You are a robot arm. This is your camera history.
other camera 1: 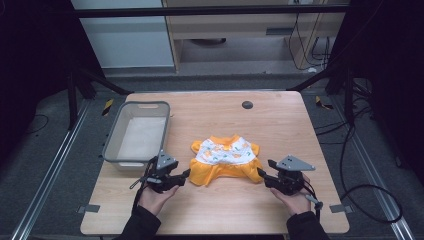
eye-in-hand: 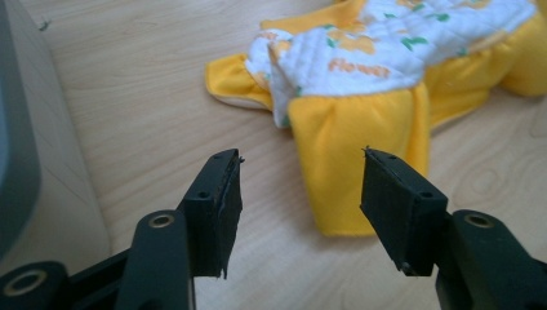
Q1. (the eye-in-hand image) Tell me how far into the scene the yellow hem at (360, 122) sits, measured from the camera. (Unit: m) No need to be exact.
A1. 0.14 m

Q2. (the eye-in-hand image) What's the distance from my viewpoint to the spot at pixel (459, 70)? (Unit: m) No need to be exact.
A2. 0.18 m

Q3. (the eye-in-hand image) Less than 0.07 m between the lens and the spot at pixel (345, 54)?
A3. No

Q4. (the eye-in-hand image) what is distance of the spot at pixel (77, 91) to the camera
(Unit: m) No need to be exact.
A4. 0.22 m

